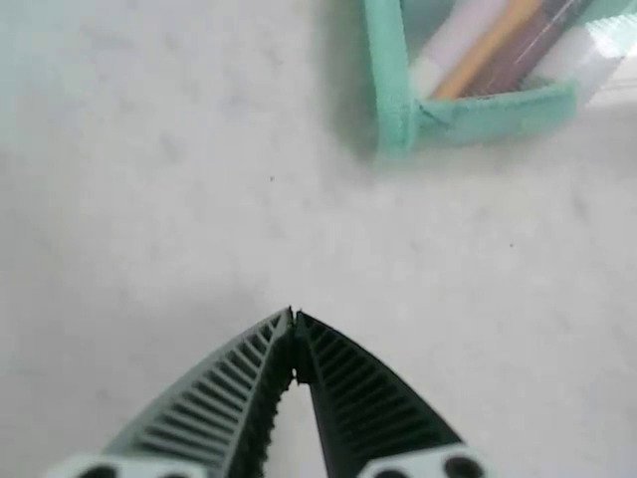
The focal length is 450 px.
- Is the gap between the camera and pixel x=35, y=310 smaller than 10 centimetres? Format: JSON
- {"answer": false}
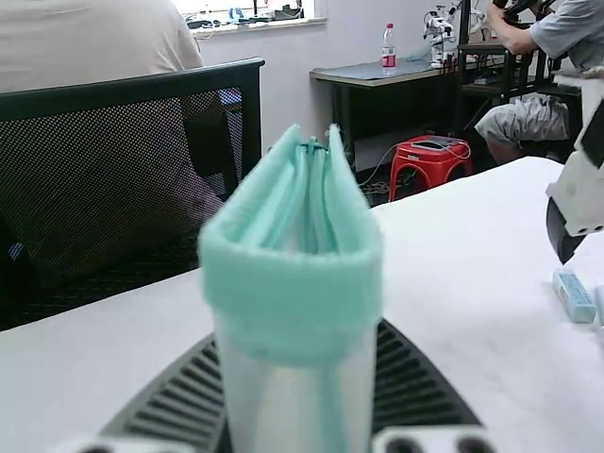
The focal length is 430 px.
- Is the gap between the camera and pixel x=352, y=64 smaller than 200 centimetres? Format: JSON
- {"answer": false}
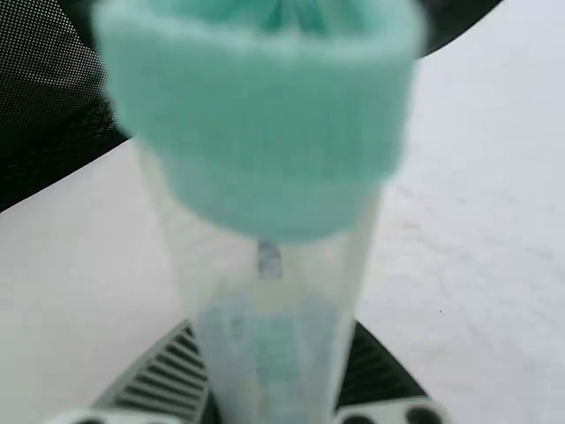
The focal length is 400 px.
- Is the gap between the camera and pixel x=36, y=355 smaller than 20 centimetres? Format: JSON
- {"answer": false}
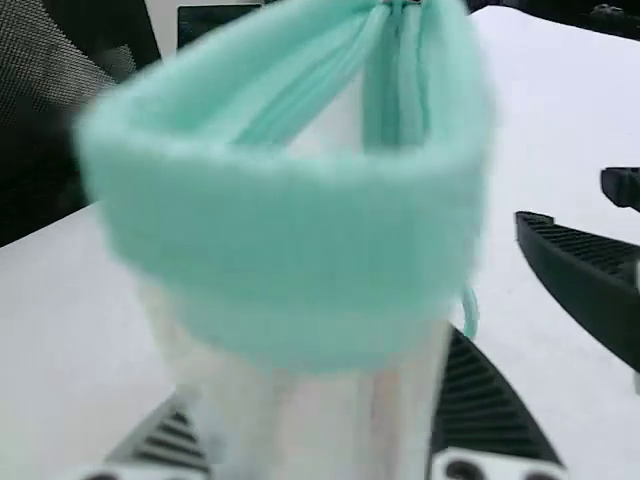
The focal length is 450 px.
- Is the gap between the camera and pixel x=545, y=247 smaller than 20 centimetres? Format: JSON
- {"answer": true}
